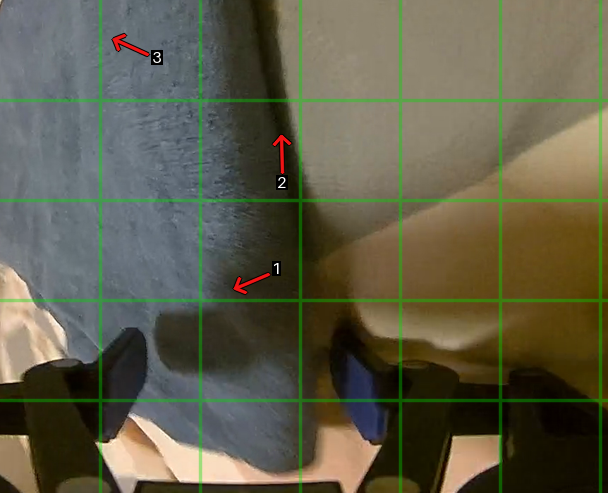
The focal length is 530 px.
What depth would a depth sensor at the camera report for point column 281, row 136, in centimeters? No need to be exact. about 11 cm
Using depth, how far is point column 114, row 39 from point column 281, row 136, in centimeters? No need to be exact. about 6 cm
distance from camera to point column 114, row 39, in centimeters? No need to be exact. about 13 cm
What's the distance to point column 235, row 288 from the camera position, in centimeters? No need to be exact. about 12 cm
